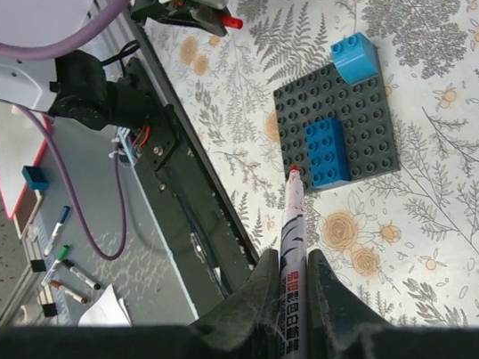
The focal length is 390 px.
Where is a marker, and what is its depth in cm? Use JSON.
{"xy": [47, 253], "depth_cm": 80.6}
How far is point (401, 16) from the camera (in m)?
0.367
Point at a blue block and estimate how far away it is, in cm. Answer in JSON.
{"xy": [354, 51], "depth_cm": 35.2}
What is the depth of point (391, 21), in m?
0.373
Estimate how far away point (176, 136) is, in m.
0.557
